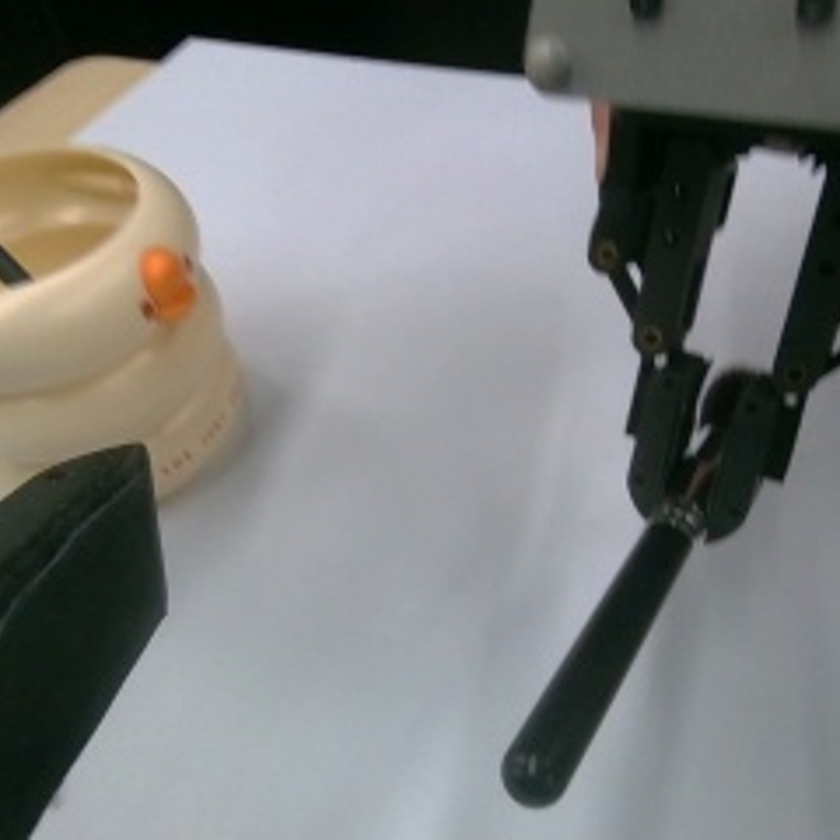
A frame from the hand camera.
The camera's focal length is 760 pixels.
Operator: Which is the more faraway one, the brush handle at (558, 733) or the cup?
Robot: the cup
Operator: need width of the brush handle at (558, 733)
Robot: 0.011 metres
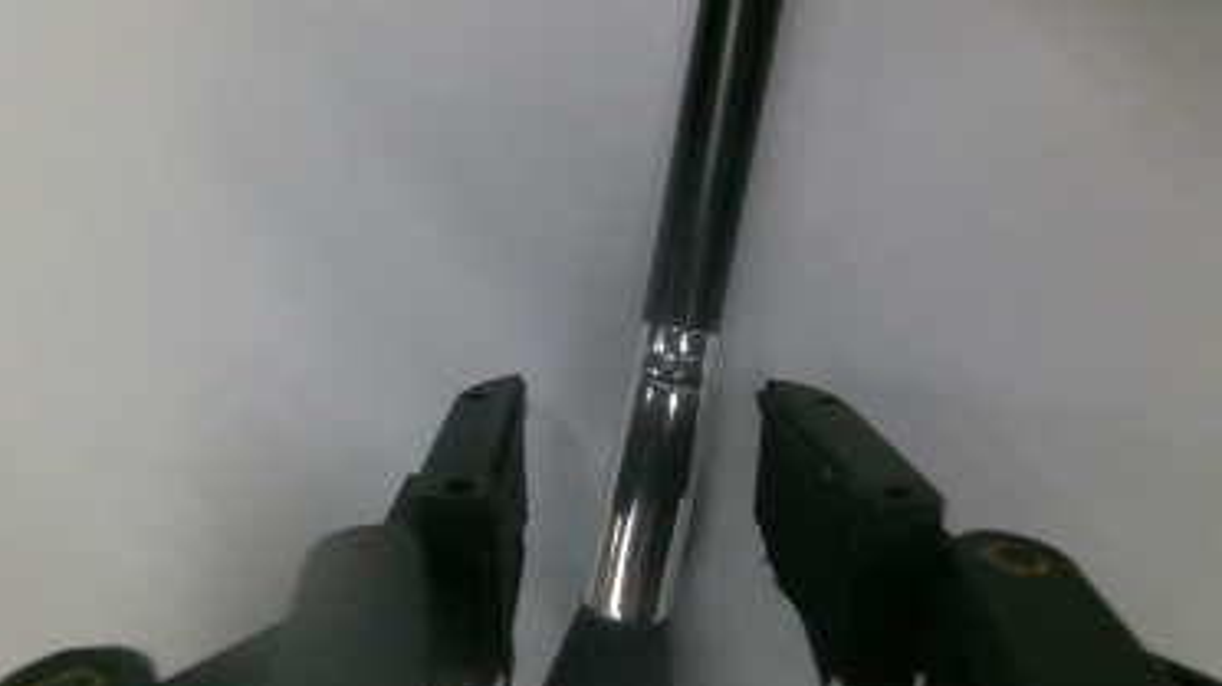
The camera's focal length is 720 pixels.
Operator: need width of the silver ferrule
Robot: 0.011 metres
